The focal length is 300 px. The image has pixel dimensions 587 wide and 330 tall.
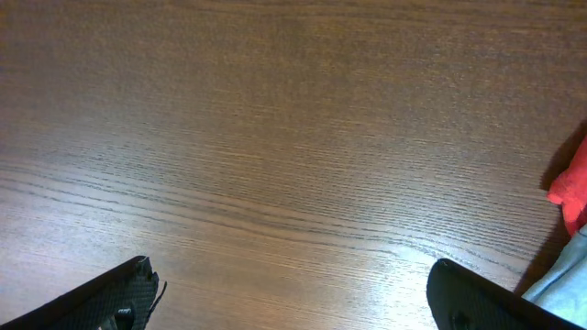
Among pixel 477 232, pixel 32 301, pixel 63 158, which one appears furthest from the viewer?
pixel 32 301

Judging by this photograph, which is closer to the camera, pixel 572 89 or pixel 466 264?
pixel 572 89

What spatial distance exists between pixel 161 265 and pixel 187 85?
171 millimetres

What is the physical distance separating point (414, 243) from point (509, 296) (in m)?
0.174

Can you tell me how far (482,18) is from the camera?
0.177 metres

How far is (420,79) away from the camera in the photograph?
0.635ft

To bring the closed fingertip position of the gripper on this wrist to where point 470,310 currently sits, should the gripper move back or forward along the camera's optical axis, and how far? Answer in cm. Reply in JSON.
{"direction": "back", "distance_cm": 2.1}

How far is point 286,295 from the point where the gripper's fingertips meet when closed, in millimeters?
193

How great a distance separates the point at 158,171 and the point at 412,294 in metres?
0.236

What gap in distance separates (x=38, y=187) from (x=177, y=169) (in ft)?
0.476

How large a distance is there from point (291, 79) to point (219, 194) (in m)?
0.110

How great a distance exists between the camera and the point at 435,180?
21.3 cm

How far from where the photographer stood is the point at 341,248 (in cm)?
24.3

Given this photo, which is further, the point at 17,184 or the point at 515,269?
the point at 17,184

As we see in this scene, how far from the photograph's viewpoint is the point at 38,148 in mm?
260

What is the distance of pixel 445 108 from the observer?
197 mm

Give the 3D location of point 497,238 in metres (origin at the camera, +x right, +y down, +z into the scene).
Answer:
(0.154, 0.056, 0.220)

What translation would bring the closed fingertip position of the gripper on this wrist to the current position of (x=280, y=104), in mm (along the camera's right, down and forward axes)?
(-7, -77, 119)

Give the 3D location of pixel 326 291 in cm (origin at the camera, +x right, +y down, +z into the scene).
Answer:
(3.2, 11.1, 25.9)

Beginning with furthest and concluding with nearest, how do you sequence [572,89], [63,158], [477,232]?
[63,158]
[477,232]
[572,89]

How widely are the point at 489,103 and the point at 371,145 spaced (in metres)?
0.078

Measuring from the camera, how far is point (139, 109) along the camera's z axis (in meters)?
0.232

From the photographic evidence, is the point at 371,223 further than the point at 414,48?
Yes

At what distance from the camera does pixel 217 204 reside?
0.248 metres

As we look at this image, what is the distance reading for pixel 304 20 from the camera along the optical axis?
19.3 cm

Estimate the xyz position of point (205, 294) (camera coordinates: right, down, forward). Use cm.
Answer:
(-8.1, 12.5, 28.3)

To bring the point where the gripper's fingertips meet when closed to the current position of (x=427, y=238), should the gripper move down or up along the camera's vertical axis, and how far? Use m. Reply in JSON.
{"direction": "down", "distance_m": 0.023}
